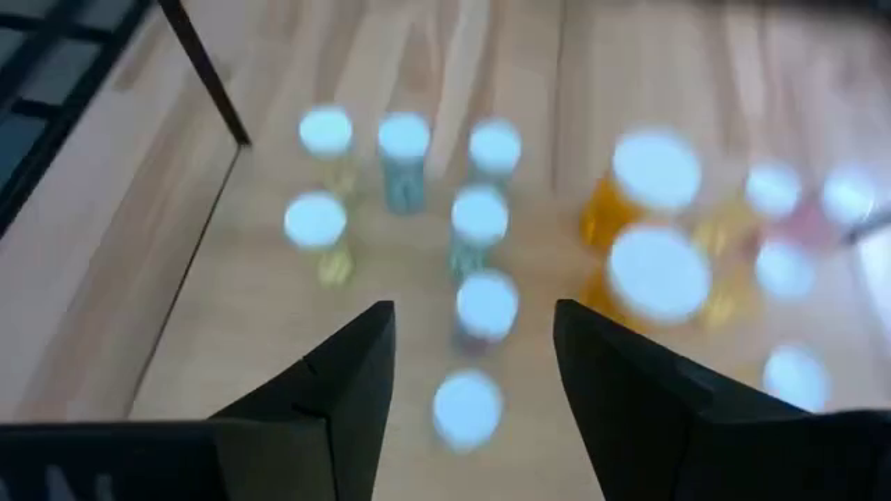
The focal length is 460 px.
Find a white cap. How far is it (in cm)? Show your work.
Location: (660, 273)
Edges: (620, 236), (695, 311)
Size in the image = √((695 - 620)² + (311 - 236)²) = 106 px
True size ≈ 4.4 cm
Depth = focal length · true size / size in the image = 460 · 4.4 / 106 = 19.1 cm
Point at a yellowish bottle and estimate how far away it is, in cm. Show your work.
Location: (316, 213)
Edges: (293, 243), (344, 236)
Size in the image = √((344 - 293)² + (243 - 236)²) = 51 px
True size ≈ 2.2 cm
Depth = focal length · true size / size in the image = 460 · 2.2 / 51 = 19.8 cm
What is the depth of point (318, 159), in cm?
23.5
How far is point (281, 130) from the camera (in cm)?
35.6
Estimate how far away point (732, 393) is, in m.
0.064
